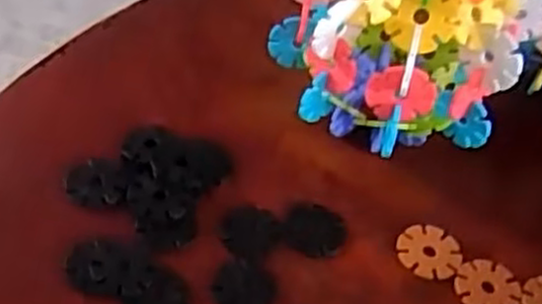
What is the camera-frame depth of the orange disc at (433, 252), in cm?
39.2
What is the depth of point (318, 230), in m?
0.389
